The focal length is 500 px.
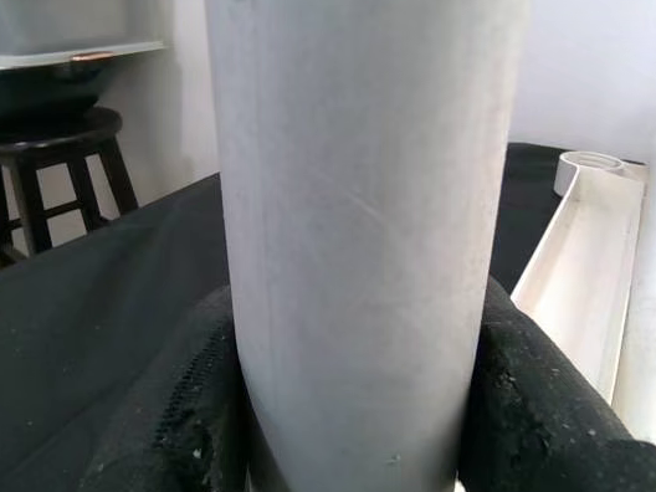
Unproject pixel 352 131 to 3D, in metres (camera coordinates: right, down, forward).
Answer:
(0.002, -0.012, 0.053)

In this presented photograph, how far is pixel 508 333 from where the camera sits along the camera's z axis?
2.71 inches

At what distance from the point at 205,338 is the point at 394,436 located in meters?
0.029

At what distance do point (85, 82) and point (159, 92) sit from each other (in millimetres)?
131

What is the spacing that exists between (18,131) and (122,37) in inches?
9.37

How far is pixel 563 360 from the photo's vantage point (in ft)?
0.217

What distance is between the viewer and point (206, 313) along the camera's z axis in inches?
2.92

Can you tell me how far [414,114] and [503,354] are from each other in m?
0.034

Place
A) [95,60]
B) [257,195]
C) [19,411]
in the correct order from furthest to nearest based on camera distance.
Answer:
1. [95,60]
2. [19,411]
3. [257,195]

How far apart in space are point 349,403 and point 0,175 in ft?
3.443

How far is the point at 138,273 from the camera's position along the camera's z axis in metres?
0.360

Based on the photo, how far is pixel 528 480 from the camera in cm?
6.0

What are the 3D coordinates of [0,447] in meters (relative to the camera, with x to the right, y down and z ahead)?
(-0.158, 0.097, 0.233)

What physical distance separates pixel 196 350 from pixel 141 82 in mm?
970

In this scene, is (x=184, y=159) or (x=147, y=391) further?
(x=184, y=159)

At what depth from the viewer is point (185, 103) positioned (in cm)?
89.0

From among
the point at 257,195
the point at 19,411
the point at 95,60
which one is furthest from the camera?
the point at 95,60

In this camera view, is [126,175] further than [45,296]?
Yes

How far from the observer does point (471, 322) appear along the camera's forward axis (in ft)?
0.211

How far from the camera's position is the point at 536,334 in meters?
0.069

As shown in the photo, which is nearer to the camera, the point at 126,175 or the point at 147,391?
the point at 147,391

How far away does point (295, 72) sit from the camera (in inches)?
2.05

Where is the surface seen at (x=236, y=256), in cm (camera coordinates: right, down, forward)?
(-1.1, 0.1, 6.2)
